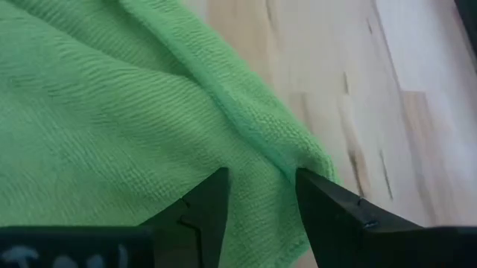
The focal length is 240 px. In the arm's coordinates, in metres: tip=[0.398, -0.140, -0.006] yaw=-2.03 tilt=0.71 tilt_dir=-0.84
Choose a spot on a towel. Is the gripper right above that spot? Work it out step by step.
Towel: at (268, 141)
Where the gripper would land: (260, 177)
Offset right in the picture ≈ 0.001 m
Offset up in the picture ≈ 0.015 m
Picture right, in the arm's axes = (cos(yaw), sin(yaw)) = (cos(-2.03), sin(-2.03)) = (-0.443, -0.896)
Picture up, in the arm's axes = (-sin(yaw), cos(yaw)) = (0.896, -0.443)
Move = offset right · picture right + offset up · picture up = 0.001 · (-0.443, -0.896) + 0.015 · (0.896, -0.443) = (0.013, -0.008) m
Target = tip + move = (0.398, -0.140) + (0.013, -0.008) = (0.411, -0.148) m
Distance to move = √(0.013² + (-0.008)²) = 0.015 m
Lined up (within 0.02 m)? 0.015 < 0.02, so yes
